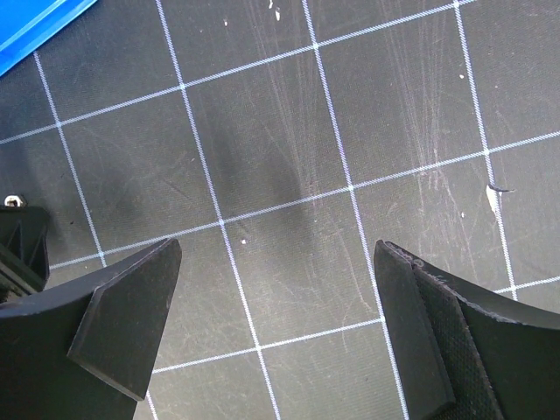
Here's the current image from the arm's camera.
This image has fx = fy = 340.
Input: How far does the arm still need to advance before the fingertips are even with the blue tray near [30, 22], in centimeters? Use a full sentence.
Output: Measured along the approach axis, the fingertips are short of the blue tray by 17.0cm.
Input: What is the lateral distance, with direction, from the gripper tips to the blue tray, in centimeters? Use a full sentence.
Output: The lateral move that lines the hand up with the blue tray is 17.4cm to the left.
